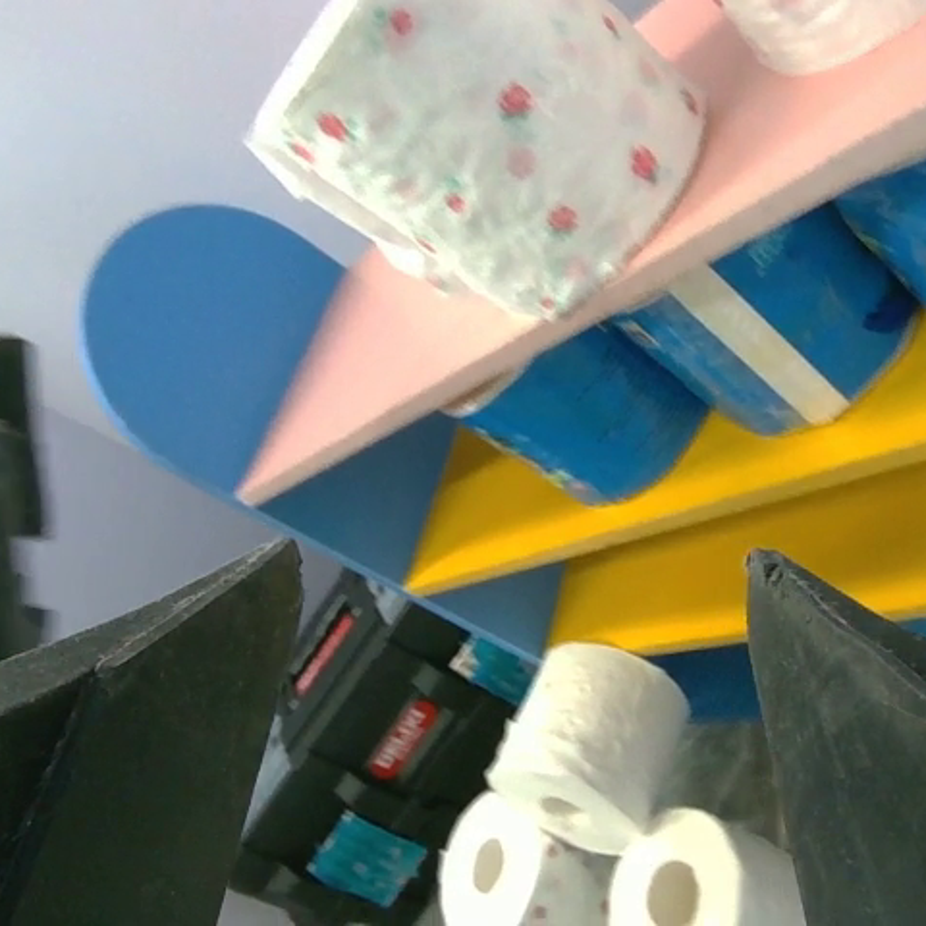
For the pink top board seen at <809, 134> to get to the plain roll seen at <514, 878>, it must be dragged across the image to the left.
If the white roll seen at <593, 732> were picked up and set down at the pink top board seen at <809, 134>, it would have traveled across the image to the right.
the on-screen vertical direction for getting the plain roll seen at <514, 878> to the pink top board seen at <809, 134> is up
